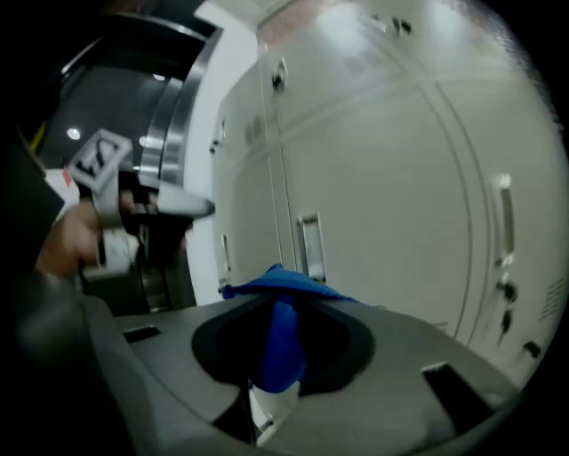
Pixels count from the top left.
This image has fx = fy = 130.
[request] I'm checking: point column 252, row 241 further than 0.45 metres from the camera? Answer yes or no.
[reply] no
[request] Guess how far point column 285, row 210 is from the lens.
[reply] around 0.242 metres
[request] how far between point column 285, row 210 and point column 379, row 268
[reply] around 0.175 metres
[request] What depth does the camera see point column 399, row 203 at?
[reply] around 0.137 metres
